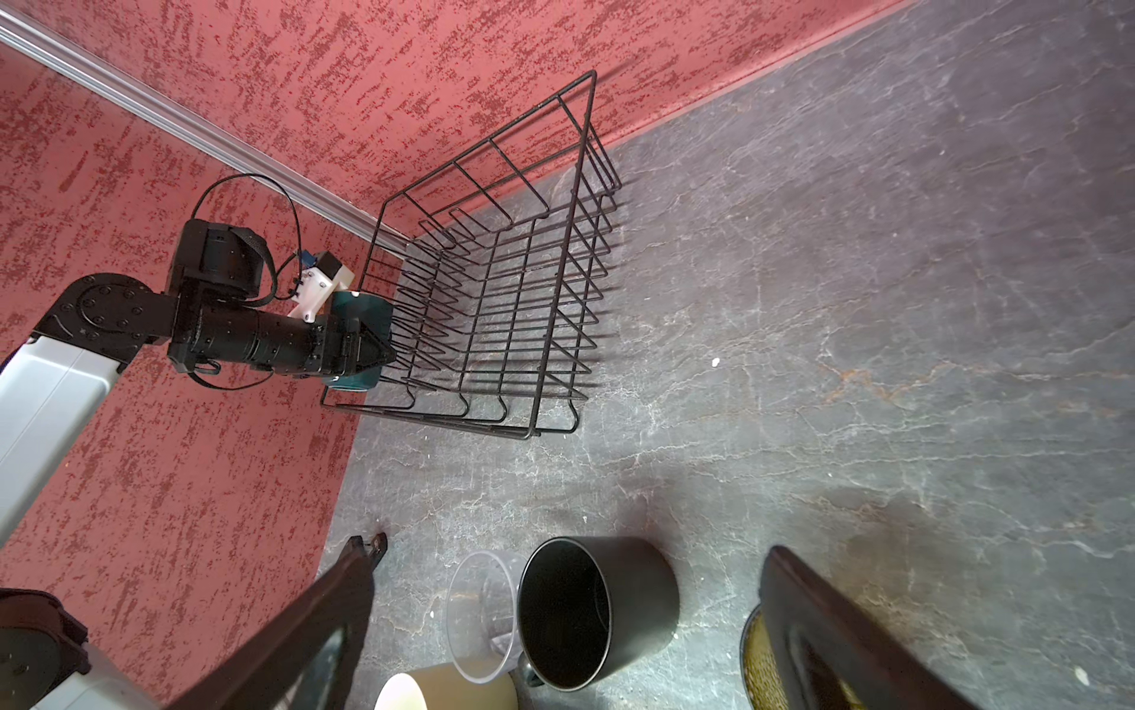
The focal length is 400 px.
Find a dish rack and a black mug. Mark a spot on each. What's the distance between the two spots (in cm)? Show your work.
Dish rack: at (498, 230), depth ≈ 61.3 cm
Black mug: at (581, 610), depth ≈ 32.6 cm
Offset across the image ≈ 38.5 cm
Depth offset = 61.3 − 32.6 = 28.7 cm
Distance = √(offset across the image² + depth offset²) = √(38.5² + 28.7²) = 48.0 cm
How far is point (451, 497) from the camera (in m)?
0.517
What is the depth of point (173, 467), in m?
0.600
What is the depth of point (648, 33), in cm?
40.8
